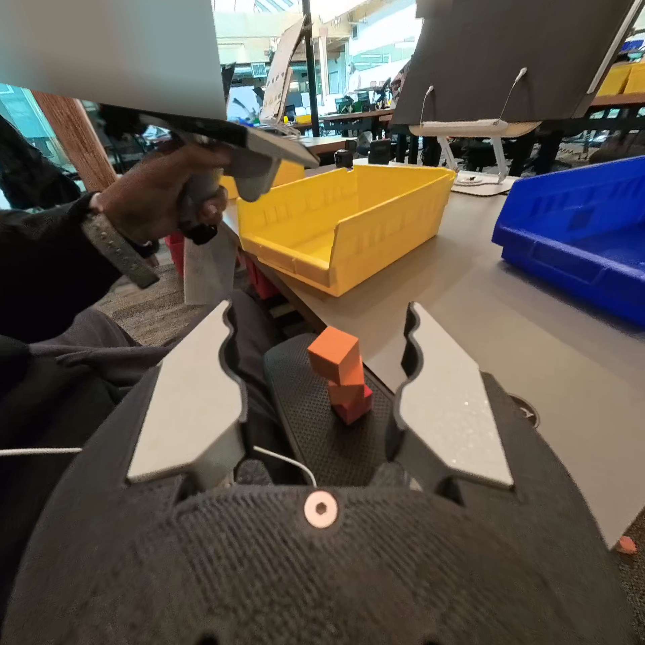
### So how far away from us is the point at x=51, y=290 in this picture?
About 25.9 cm from the camera.

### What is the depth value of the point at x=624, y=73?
Somewhere near 121.7 cm.

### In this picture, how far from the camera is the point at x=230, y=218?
Around 69.2 cm.

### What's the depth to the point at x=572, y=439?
I'd say 18.9 cm.

